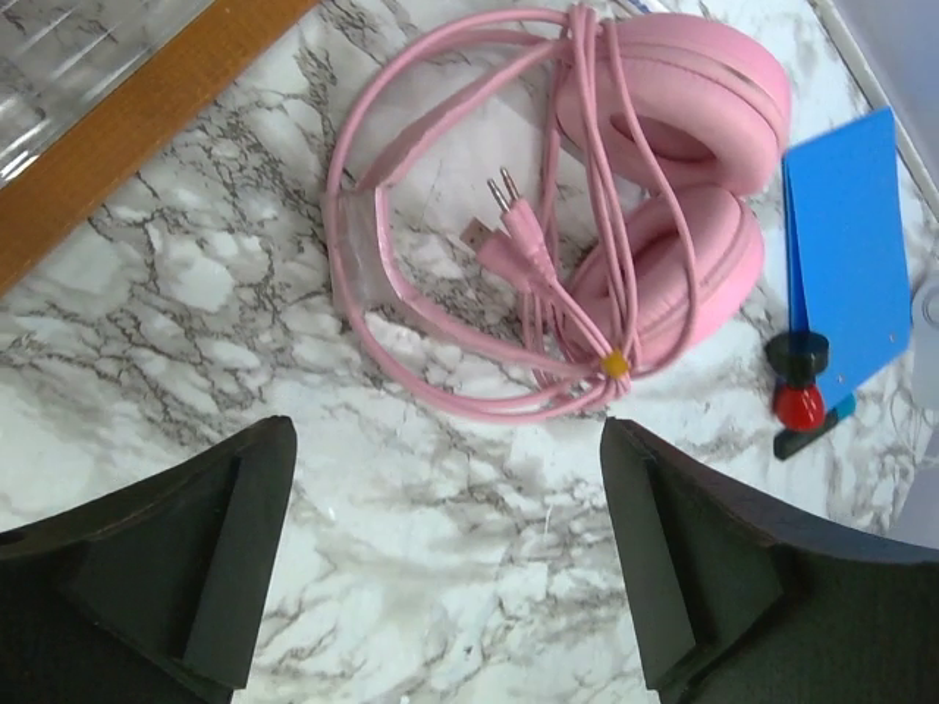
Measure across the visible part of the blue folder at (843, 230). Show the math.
Physical size ≈ 22.6 cm
Edge pixels: (836, 130), (855, 389)
Size in pixels = sqrt((855 - 836)^2 + (389 - 130)^2) = 260 px
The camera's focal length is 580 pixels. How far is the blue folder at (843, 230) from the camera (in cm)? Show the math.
Depth = focal length * physical size / size in pixels = 580 * 22.6 / 260 = 50.4 cm
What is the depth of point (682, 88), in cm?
22.9
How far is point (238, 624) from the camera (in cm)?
11.1
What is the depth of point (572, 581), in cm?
39.5
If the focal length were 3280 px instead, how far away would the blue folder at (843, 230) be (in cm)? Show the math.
Depth = focal length * physical size / size in pixels = 3280 * 22.6 / 260 = 285.1 cm
